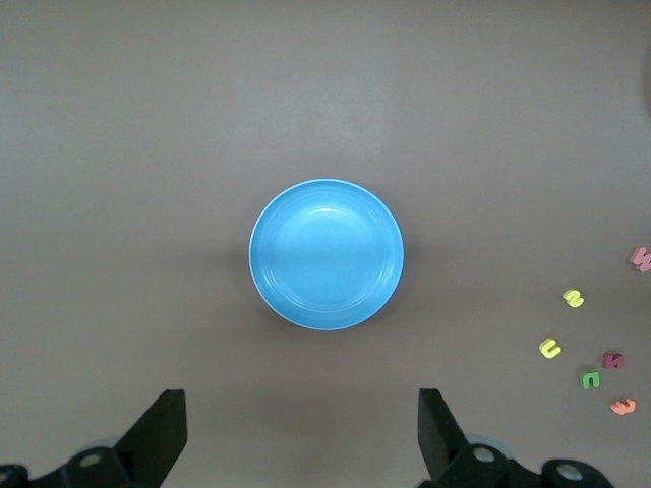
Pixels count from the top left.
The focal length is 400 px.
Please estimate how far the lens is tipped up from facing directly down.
10°
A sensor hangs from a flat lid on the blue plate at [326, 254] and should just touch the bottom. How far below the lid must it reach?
2.0 cm
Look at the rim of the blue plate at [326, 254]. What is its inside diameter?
18.5 cm
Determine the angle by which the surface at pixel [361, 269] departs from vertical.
87°
